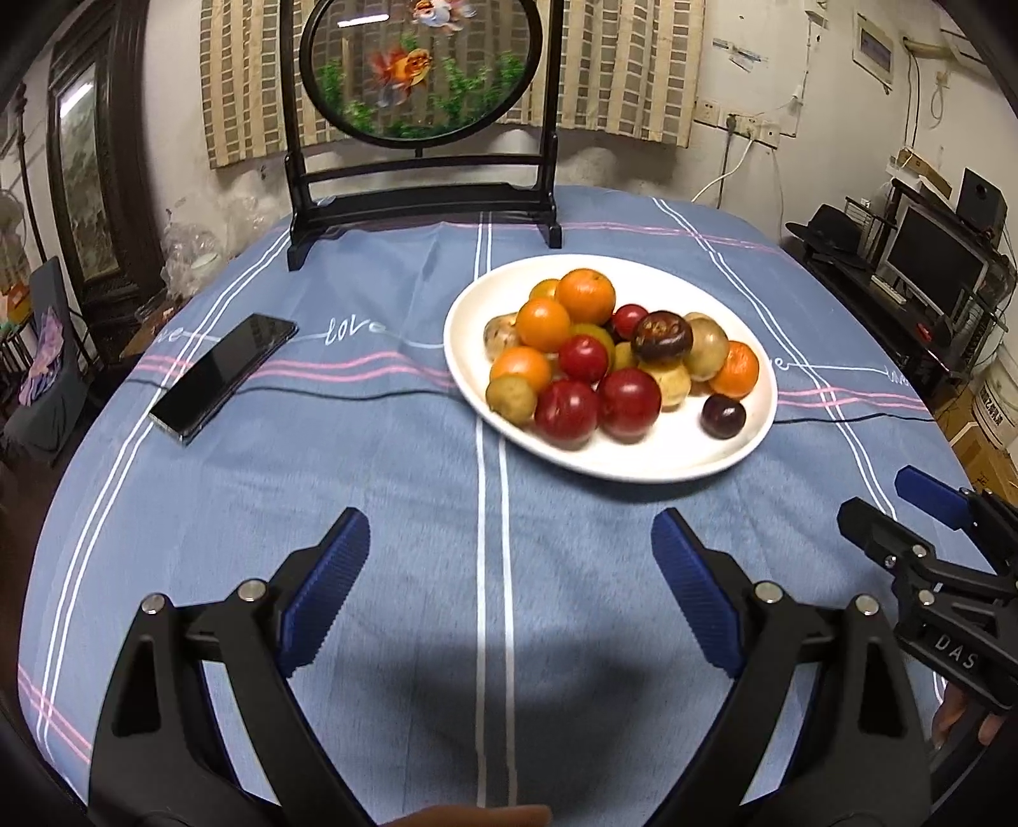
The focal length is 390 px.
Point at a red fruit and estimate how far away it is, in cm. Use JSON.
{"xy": [627, 394], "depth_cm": 22.0}
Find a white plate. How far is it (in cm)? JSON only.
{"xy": [676, 449], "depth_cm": 23.5}
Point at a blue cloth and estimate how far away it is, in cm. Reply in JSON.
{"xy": [510, 647], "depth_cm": 15.6}
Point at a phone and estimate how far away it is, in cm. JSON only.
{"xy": [235, 357], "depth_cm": 28.4}
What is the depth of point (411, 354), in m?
0.295
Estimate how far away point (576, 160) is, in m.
0.979
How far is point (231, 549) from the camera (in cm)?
17.4
